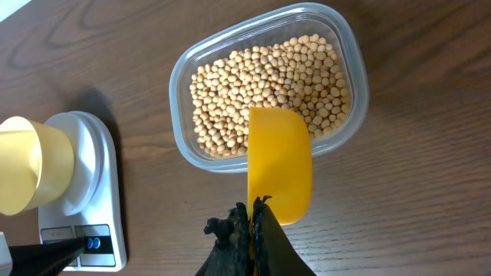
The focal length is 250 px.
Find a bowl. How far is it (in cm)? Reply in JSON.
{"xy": [28, 165], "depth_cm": 34.7}
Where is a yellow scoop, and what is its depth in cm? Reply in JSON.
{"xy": [280, 165], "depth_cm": 10.6}
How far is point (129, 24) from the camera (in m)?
0.364
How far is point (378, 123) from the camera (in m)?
0.228
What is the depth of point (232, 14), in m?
0.299
